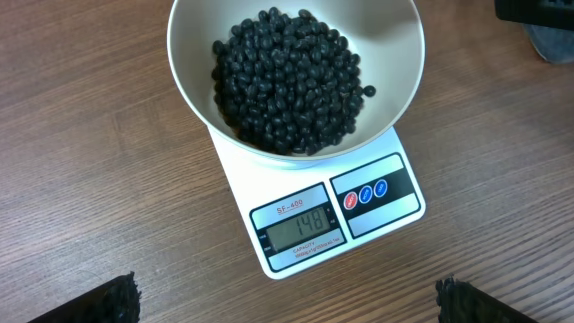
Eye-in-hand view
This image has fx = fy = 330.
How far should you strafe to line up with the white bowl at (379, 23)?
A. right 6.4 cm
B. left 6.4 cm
A
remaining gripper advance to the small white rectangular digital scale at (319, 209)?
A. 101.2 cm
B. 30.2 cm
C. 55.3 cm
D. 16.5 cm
D
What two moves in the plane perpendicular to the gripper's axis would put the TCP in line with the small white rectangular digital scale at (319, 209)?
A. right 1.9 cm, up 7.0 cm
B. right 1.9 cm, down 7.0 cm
B
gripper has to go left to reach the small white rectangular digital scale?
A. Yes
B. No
B
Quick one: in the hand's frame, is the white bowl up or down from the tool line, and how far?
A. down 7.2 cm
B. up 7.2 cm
B
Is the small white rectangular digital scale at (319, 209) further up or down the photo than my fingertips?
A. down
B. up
B
